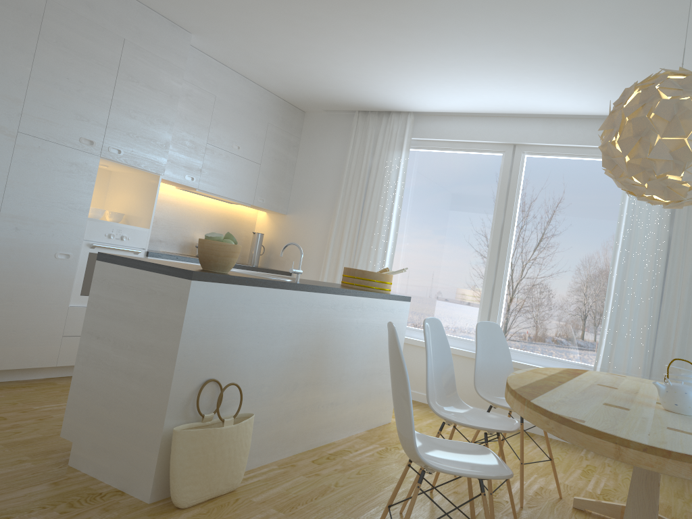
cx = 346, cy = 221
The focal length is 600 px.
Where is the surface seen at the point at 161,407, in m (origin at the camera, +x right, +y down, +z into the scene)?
(-0.76, 0.76, 2.46)

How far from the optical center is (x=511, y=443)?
4477 millimetres

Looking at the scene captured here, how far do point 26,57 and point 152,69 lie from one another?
976mm

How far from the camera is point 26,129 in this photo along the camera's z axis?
144 inches

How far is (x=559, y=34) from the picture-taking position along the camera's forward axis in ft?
12.0

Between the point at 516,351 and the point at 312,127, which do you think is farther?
the point at 312,127

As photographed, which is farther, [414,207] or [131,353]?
[414,207]

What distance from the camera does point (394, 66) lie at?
15.4ft

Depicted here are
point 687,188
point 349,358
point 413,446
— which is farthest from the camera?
point 349,358

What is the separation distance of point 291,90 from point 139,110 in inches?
71.9

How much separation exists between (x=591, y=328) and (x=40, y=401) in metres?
4.11

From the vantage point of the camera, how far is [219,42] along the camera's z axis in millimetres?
4832

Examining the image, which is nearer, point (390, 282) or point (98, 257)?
point (98, 257)

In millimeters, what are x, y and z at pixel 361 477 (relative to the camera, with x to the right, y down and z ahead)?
(80, 1350, 3159)

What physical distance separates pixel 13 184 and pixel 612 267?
14.5 ft

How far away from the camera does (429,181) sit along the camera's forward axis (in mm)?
5860

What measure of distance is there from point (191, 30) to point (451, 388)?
3337 mm

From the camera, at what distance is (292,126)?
641 cm

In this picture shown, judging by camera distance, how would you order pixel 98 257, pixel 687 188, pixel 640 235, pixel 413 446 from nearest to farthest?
pixel 413 446
pixel 687 188
pixel 98 257
pixel 640 235

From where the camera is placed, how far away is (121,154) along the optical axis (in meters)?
4.29

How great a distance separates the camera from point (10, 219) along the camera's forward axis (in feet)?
11.9

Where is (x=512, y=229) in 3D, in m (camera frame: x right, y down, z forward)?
(1.50, 0.07, 5.39)

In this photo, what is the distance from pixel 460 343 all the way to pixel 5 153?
390cm
